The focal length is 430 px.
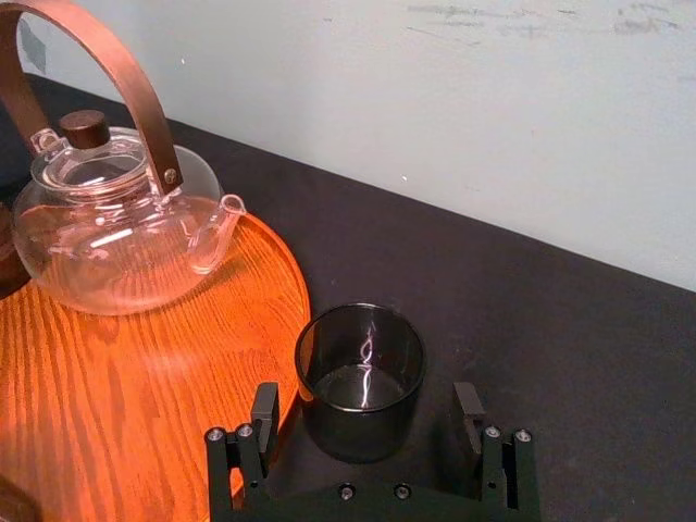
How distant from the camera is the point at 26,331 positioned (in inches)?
11.60

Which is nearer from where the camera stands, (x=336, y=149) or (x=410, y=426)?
(x=410, y=426)

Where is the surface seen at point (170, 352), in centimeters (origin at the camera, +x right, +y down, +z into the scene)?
(-11.9, 5.6, 28.1)

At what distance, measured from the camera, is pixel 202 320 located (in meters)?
0.30

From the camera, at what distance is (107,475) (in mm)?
223

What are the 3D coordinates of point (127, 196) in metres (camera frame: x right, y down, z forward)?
(-0.139, -0.045, 0.267)

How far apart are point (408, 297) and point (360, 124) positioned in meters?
0.18

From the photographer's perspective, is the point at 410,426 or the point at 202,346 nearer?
the point at 410,426

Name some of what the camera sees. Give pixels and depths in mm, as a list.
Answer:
- teapot [110,240]: 266 mm
- tray [132,381]: 265 mm

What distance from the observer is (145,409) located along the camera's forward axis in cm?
25.1

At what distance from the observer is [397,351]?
250mm

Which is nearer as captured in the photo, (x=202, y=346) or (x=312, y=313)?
(x=202, y=346)

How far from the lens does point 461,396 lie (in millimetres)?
169

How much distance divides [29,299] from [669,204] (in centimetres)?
47.4

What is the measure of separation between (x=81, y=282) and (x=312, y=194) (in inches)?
8.60

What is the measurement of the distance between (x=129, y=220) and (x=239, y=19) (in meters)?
0.26

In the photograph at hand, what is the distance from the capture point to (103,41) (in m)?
0.22

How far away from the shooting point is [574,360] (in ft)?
0.91
